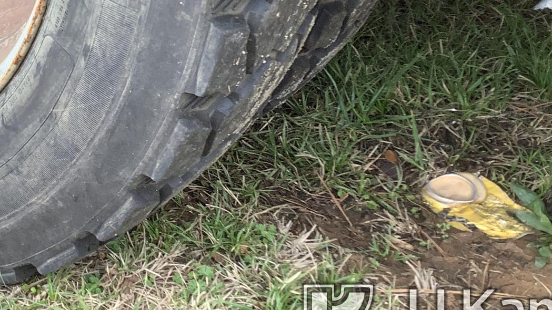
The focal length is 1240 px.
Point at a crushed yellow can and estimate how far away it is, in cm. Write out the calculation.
Pixel: (474, 204)
Endpoints: (424, 184), (530, 229)
Span in the image = sqrt((530 - 424)^2 + (229 - 184)^2) = 115 px
True span ≈ 14.1 cm
Distance = focal length * true span / span in the image = 1240 * 14.1 / 115 = 152.0 cm
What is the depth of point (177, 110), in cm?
121.4
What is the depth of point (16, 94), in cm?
129.8
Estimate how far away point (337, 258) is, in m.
1.429
